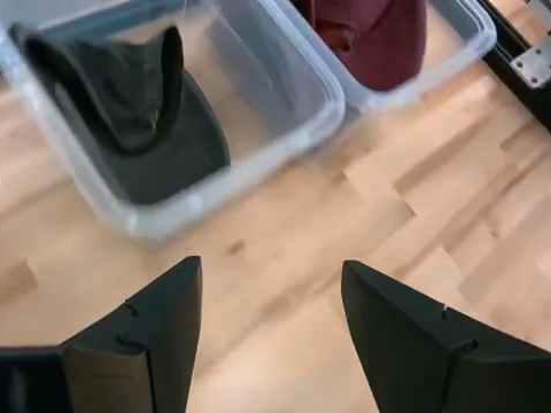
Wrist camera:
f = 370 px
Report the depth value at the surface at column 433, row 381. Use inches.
2.6 inches.
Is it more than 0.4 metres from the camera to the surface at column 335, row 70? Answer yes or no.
No.
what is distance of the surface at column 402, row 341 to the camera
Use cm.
7.7 centimetres.
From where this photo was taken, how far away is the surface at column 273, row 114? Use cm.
41.7 centimetres.
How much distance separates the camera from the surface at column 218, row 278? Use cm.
34.5 centimetres.
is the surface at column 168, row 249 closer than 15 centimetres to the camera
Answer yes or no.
No.
